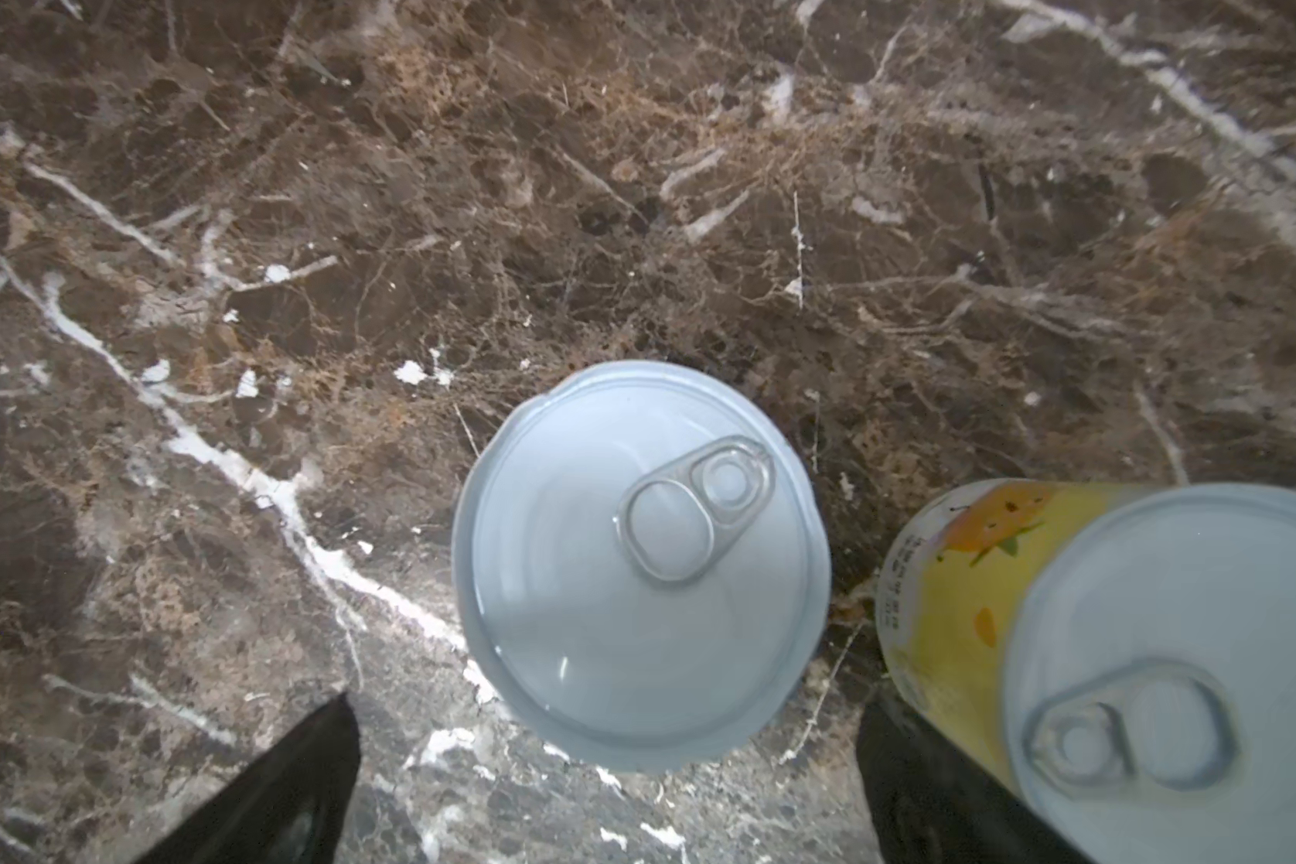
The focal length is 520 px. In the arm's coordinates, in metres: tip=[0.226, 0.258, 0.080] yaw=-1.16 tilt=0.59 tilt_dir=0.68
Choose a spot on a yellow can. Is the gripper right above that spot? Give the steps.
Yellow can: pixel (964, 561)
Going straight down, the gripper lands at: (613, 703)
Error right in the picture ≈ 0.077 m
Error up in the picture ≈ 0.024 m
Picture right, in the arm's axes = (cos(yaw), sin(yaw)) = (cos(-1.16), sin(-1.16)) = (0.399, -0.917)
Picture up, in the arm's axes = (-sin(yaw), cos(yaw)) = (0.917, 0.399)
Move = error right × picture right + error up × picture up = 0.077 × (0.399, -0.917) + 0.024 × (0.917, 0.399) = (0.053, -0.061) m
Target = tip + move = (0.226, 0.258) + (0.053, -0.061) = (0.279, 0.197) m
Distance to move = √(0.053² + (-0.061)²) = 0.081 m
Lined up (within 0.02 m)? 0.081 ≥ 0.02, so no
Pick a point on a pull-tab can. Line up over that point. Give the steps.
Pull-tab can: pixel (1119, 633)
Going straight down, the gripper lands at: (613, 703)
Error right in the picture ≈ 0.091 m
Error up in the picture ≈ 0.016 m
Picture right, in the arm's axes = (cos(yaw), sin(yaw)) = (cos(-1.16), sin(-1.16)) = (0.399, -0.917)
Picture up, in the arm's axes = (-sin(yaw), cos(yaw)) = (0.917, 0.399)
Move = error right × picture right + error up × picture up = 0.091 × (0.399, -0.917) + 0.016 × (0.917, 0.399) = (0.051, -0.077) m
Target = tip + move = (0.226, 0.258) + (0.051, -0.077) = (0.277, 0.181) m
Distance to move = √(0.051² + (-0.077)²) = 0.092 m
Lined up before moving (within 0.02 m)? 0.092 ≥ 0.02, so no
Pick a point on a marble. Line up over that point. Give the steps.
Marble: pixel (264, 216)
Going straight down, the gripper lands at: (613, 703)
Error right in the picture ≈ -0.138 m
Error up in the picture ≈ 0.133 m
Picture right, in the arm's axes = (cos(yaw), sin(yaw)) = (cos(-1.16), sin(-1.16)) = (0.399, -0.917)
Picture up, in the arm's axes = (-sin(yaw), cos(yaw)) = (0.917, 0.399)
Move = error right × picture right + error up × picture up = -0.138 × (0.399, -0.917) + 0.133 × (0.917, 0.399) = (0.067, 0.180) m
Target = tip + move = (0.226, 0.258) + (0.067, 0.180) = (0.293, 0.438) m
Distance to move = √(0.067² + 0.180²) = 0.192 m
Lined up before moving (within 0.02 m)? 0.192 ≥ 0.02, so no
